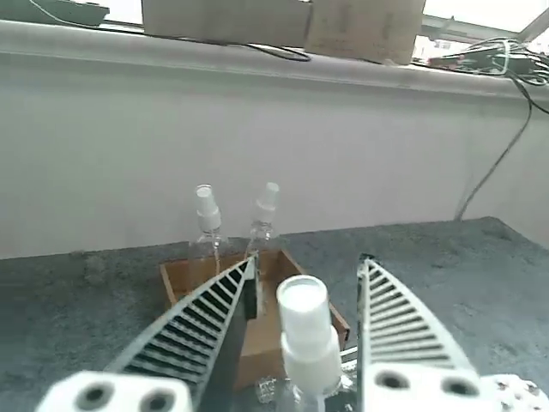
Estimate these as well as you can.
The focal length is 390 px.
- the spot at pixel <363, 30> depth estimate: 0.452 m
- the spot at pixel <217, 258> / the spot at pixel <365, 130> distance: 0.302 m
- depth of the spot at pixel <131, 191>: 0.495 m
